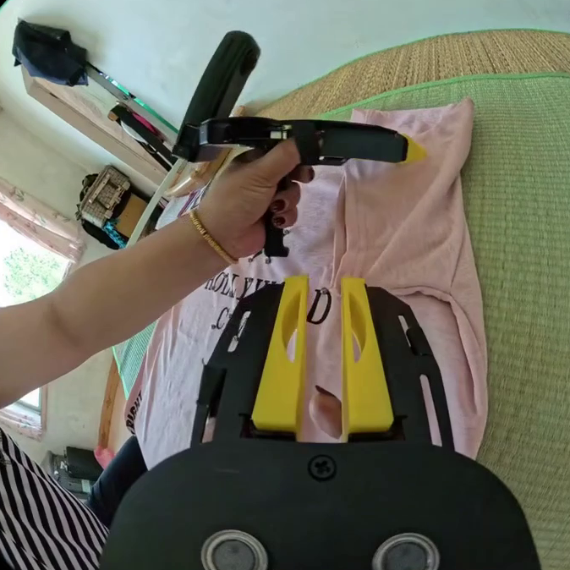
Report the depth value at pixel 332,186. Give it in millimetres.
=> 320
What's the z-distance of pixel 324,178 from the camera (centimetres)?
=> 34.1
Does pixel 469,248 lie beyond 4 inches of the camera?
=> yes
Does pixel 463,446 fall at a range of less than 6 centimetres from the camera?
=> no
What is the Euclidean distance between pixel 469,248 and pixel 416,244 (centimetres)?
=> 5.2
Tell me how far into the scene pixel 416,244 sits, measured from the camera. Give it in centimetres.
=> 20.1
